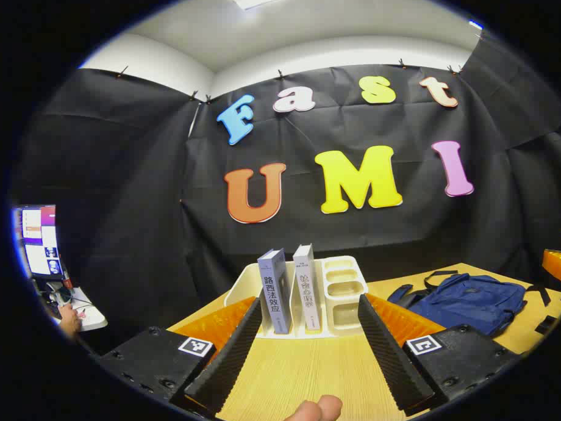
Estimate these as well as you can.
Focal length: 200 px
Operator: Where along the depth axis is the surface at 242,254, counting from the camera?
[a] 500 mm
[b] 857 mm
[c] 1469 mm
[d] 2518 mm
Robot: b
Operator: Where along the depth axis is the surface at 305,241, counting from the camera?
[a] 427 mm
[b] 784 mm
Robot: b
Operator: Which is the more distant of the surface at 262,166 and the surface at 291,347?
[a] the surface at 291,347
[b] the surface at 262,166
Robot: b
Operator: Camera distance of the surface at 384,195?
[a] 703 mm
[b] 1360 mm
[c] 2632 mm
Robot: a
